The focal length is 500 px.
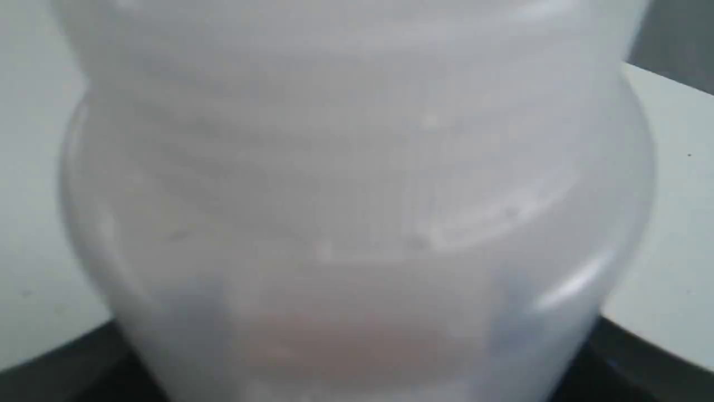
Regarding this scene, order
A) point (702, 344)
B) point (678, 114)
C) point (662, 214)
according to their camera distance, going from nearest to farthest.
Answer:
point (702, 344) → point (662, 214) → point (678, 114)

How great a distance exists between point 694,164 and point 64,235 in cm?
33.7

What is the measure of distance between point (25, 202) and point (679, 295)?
0.326m

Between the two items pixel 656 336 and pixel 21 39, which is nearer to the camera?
pixel 656 336

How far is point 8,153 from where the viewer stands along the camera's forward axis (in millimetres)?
282

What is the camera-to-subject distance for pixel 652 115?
302 millimetres

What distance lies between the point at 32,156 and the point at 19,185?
0.068 feet

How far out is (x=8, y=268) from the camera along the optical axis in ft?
0.784

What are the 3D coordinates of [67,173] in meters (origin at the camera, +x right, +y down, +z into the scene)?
(-0.158, -0.008, 0.274)

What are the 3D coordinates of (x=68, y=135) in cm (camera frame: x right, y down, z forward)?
(-16.6, -3.1, 28.9)

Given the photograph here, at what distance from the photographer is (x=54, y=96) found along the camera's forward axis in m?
0.310

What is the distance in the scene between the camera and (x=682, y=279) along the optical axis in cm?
23.5

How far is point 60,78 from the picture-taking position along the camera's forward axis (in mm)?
320

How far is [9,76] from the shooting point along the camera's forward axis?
321 millimetres

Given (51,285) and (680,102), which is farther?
(680,102)

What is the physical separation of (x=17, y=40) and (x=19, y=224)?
16.2cm

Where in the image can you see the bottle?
(357,195)

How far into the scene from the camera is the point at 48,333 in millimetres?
220
